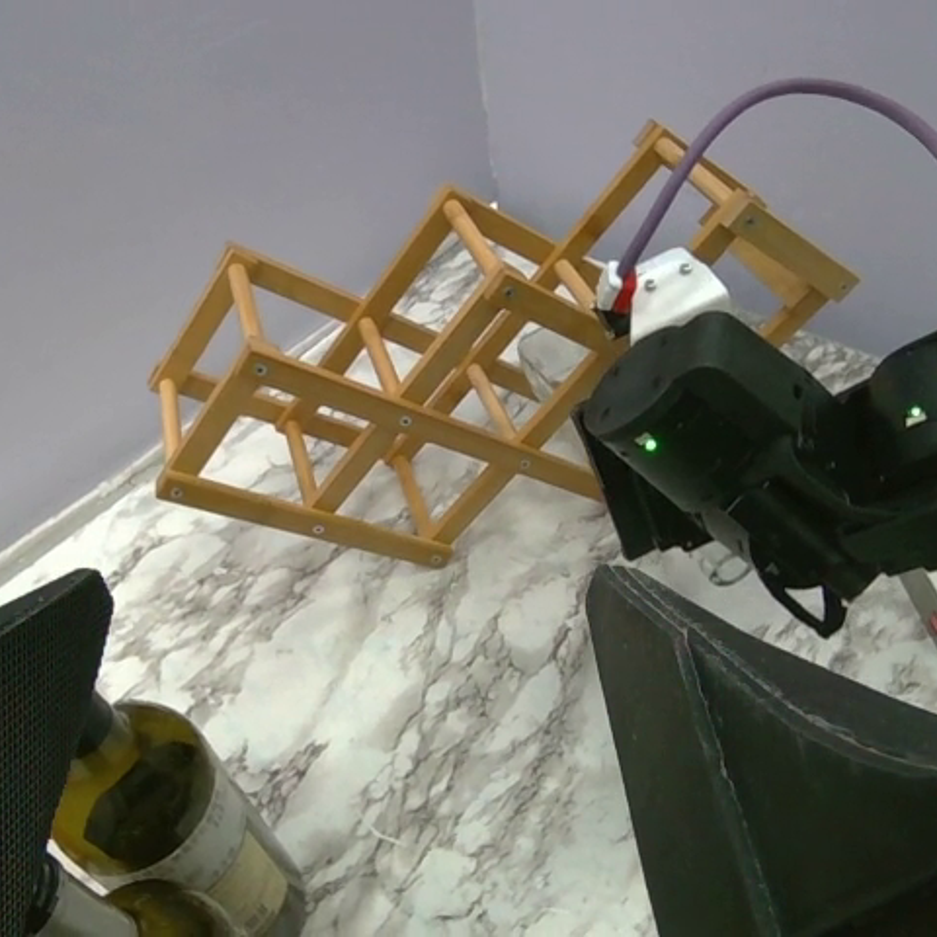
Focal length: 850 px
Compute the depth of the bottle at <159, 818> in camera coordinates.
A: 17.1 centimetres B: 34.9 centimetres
B
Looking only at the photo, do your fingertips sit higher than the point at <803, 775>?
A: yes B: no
A
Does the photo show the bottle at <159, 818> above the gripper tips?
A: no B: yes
A
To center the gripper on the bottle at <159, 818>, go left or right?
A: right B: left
B
